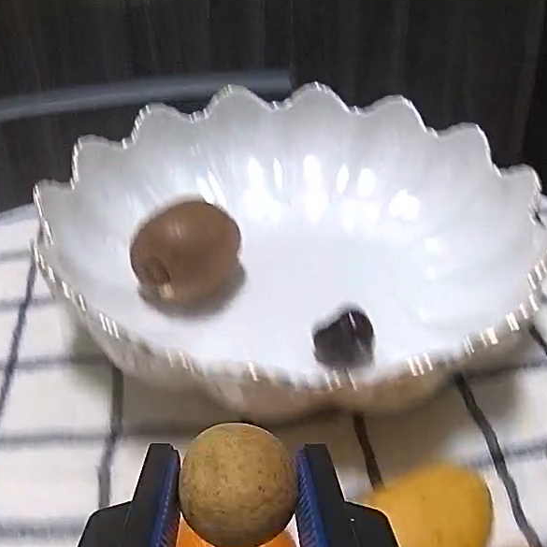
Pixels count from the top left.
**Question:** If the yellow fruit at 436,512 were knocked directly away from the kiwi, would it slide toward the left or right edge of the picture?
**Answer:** right

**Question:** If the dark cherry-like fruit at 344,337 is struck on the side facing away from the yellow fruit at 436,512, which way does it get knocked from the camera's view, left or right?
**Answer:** right

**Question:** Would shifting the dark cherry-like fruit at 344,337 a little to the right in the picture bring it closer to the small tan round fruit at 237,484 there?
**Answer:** no

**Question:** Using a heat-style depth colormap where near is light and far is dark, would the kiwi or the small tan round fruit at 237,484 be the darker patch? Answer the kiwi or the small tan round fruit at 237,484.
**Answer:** the kiwi

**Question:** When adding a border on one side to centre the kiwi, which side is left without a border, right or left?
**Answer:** right

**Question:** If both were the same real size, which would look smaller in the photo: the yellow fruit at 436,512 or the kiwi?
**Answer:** the kiwi

